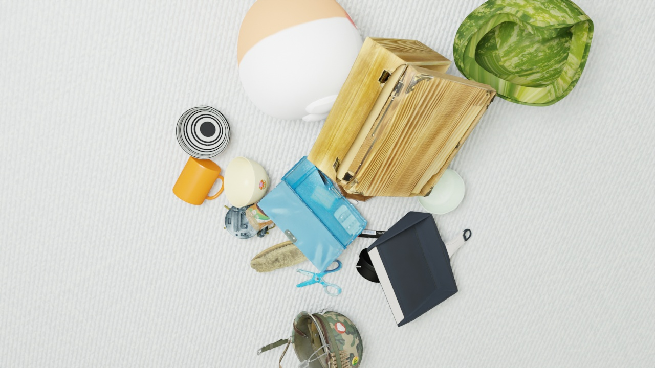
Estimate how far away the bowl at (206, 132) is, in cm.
108.1
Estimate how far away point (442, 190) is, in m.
1.109
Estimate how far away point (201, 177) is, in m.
1.077
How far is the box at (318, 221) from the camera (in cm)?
110.3
